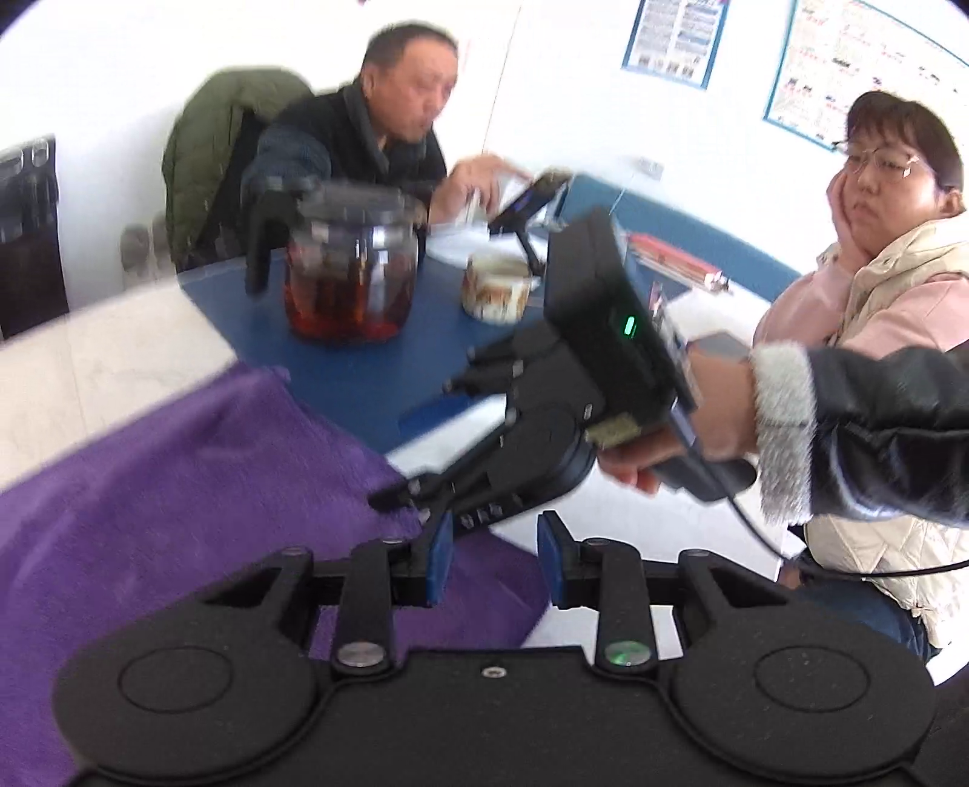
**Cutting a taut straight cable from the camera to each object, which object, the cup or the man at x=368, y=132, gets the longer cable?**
the man

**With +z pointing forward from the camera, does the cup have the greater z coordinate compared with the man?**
no

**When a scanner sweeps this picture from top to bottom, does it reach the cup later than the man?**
yes

